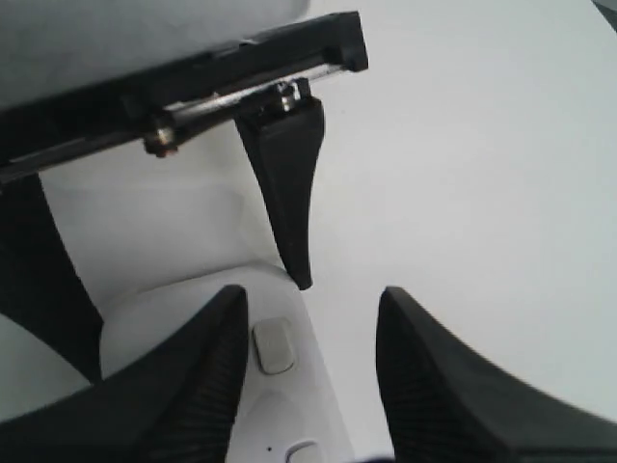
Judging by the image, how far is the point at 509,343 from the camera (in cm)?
20.7

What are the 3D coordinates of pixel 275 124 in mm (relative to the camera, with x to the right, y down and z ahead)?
(-10, -26, 141)

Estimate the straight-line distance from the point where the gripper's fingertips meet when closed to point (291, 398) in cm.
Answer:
4.9

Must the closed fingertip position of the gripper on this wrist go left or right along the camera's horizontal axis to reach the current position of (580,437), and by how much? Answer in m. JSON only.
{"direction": "right", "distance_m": 0.030}

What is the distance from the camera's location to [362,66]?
0.534 ft

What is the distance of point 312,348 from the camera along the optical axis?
169 millimetres

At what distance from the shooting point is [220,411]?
3.57 inches

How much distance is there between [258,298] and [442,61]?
0.648 ft

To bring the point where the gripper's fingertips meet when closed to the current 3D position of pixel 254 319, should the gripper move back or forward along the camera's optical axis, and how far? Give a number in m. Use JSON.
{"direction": "forward", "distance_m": 0.052}

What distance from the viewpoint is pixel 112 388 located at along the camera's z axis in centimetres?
6.9

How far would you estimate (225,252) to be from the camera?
21.3 centimetres

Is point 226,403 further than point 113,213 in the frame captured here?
No

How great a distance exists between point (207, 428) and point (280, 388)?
84 millimetres

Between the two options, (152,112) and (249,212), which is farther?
(249,212)

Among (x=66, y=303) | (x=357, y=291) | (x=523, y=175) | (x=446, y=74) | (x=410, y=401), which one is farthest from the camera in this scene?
(x=446, y=74)

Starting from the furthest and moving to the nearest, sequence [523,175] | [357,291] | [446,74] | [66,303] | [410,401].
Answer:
[446,74] > [523,175] > [357,291] > [66,303] > [410,401]

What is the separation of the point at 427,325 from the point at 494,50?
260 mm

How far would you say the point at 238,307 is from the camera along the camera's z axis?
10.3 centimetres

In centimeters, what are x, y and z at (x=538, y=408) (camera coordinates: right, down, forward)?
(3.1, 2.7, 6.5)

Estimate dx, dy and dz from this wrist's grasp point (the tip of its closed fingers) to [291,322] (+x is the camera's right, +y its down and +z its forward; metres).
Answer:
(-0.007, 0.007, 0.053)

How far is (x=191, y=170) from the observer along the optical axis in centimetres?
23.2

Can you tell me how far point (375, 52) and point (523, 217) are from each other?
0.426 ft

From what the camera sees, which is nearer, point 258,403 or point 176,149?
point 176,149

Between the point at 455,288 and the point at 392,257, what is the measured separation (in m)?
0.031

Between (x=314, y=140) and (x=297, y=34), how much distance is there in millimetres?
32

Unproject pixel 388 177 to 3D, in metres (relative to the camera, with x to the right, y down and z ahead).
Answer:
(0.042, -0.018, 0.244)

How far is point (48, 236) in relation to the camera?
6.11 inches
